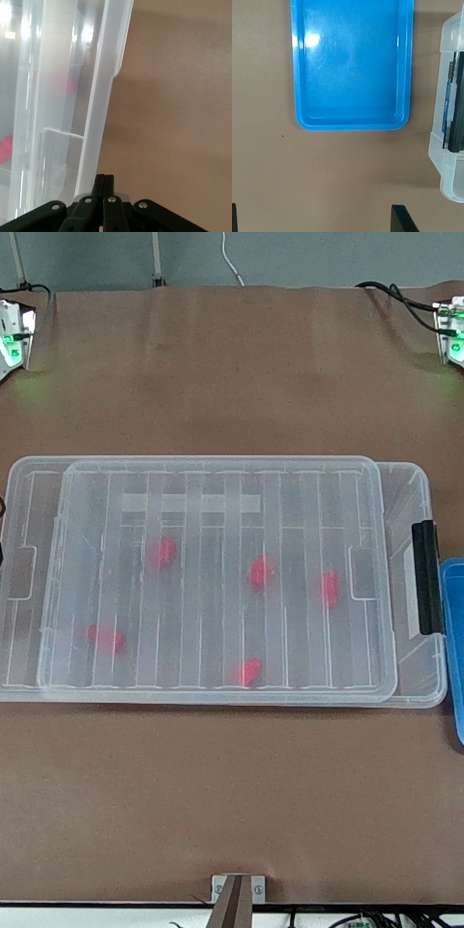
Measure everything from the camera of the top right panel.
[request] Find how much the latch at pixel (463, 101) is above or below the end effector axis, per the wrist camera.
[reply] up 0.072 m
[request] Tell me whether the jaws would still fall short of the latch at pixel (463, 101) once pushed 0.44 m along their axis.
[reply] nope
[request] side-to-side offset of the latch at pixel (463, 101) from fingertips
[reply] right 0.242 m
